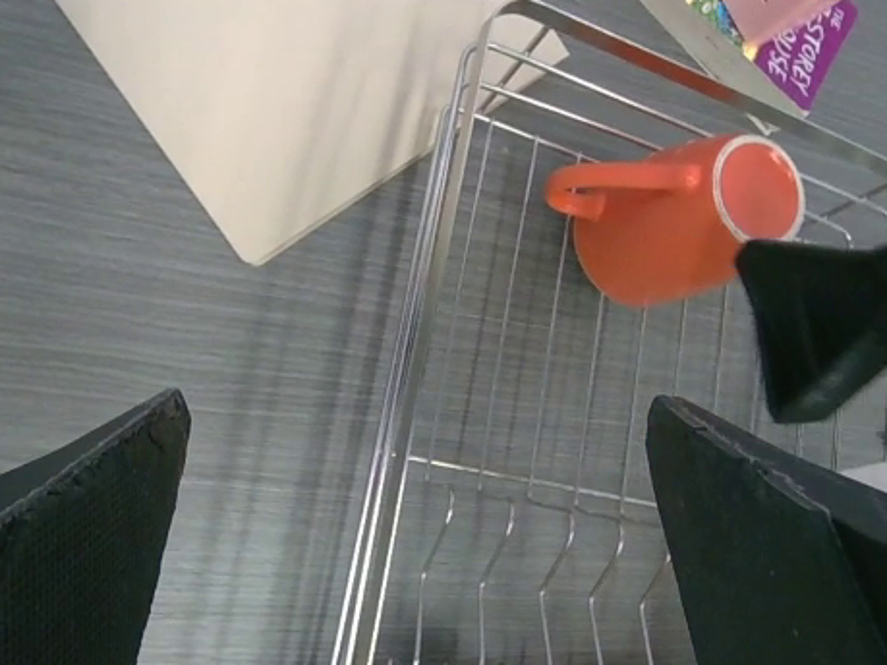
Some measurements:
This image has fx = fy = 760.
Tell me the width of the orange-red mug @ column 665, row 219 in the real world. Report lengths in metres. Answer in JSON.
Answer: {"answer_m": 0.073}
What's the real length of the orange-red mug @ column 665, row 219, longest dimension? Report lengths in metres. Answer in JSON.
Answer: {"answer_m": 0.120}
